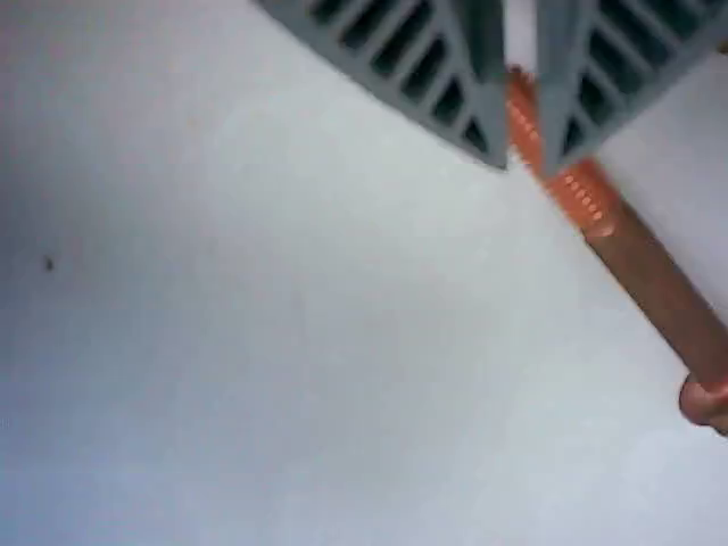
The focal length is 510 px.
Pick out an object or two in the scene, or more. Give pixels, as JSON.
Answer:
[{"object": "copper bolt", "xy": [637, 267]}, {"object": "white sheet", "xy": [228, 342]}]

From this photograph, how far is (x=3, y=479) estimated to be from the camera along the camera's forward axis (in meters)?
0.16
